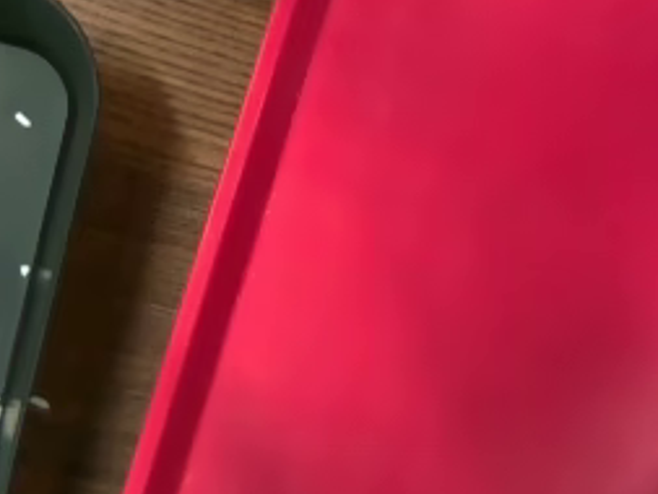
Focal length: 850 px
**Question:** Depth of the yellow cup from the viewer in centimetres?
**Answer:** This image doesn't seem to have a yellow cup in it.

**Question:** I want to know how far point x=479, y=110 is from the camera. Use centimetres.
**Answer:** 23.5 cm

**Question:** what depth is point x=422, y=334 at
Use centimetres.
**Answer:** 23.7 cm

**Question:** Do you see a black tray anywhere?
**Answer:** yes

